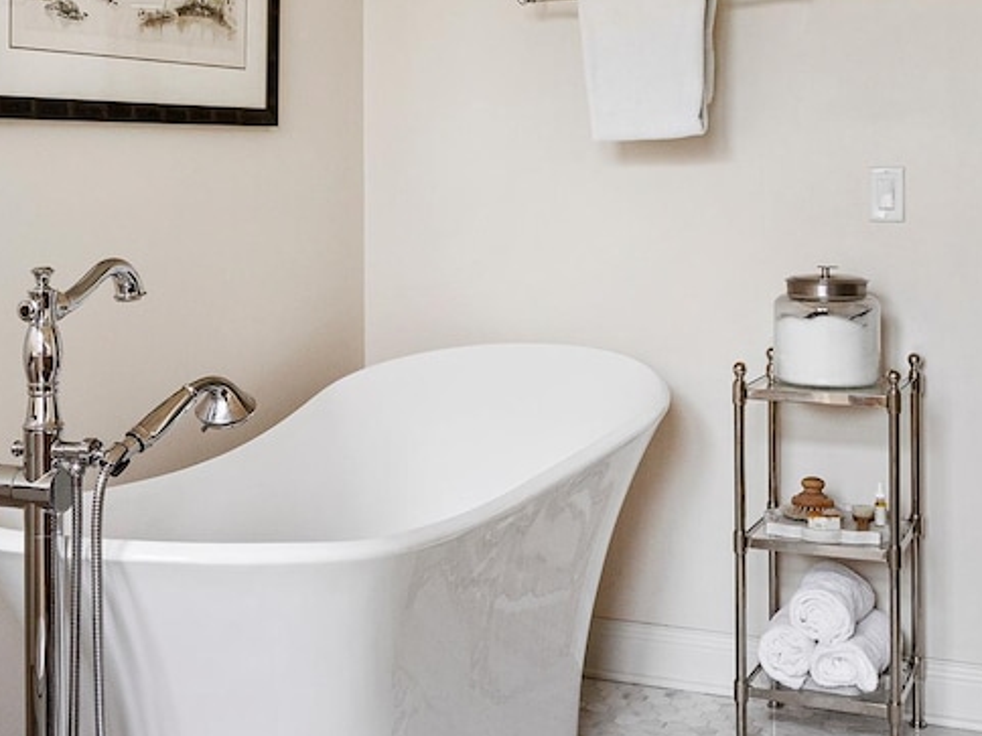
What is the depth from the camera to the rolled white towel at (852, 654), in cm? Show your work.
Edges: (871, 611), (871, 693)
Real span across the view ≈ 15.8 cm
Apparent span = 693 - 611 = 82 px
Focal length ≈ 1520 px
Distance from the camera = focal length · real span / apparent span = 1520 · 15.8 / 82 = 292.9 cm
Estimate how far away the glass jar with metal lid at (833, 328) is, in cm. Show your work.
Edges: (825, 266), (825, 391)
Real span across the view ≈ 24.4 cm
Apparent span = 391 - 266 = 125 px
Distance from the camera = focal length · real span / apparent span = 1520 · 24.4 / 125 = 296.7 cm
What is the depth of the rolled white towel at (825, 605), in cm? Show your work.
Edges: (855, 571), (801, 636)
Real span across the view ≈ 16.4 cm
Apparent span = √((855 - 801)² + (636 - 571)²) = 85 px
Distance from the camera = focal length · real span / apparent span = 1520 · 16.4 / 85 = 293.3 cm
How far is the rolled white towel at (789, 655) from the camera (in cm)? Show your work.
Edges: (764, 630), (808, 679)
Real span across the view ≈ 12.7 cm
Apparent span = √((808 - 764)² + (679 - 630)²) = 66 px
Distance from the camera = focal length · real span / apparent span = 1520 · 12.7 / 66 = 292.5 cm
